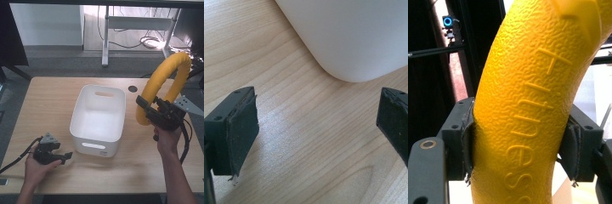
Prompt: Depth of pixel (536,94) from the viewer? Measure in mm.
Response: about 69 mm

Prompt: Find the distance between pixel (578,154) and pixel (550,76). Measure in mm.
Response: about 33 mm

Prompt: what depth is pixel (578,148) at
Measure in mm.
Response: about 75 mm

Prompt: Which one is closer up, pixel (428,59) or pixel (488,154)?
Response: pixel (488,154)

Prompt: Is distance camera to pixel (578,154) smaller than 40 mm?
Response: no

Prompt: Estimate the camera's range to pixel (527,134). Measure in mm.
Response: about 72 mm

Prompt: How far is pixel (428,59) to pixel (536,94)? Measure in mm.
Response: about 1401 mm

Prompt: what is distance of pixel (550,76) to the camera
Measure in mm.
Response: about 68 mm

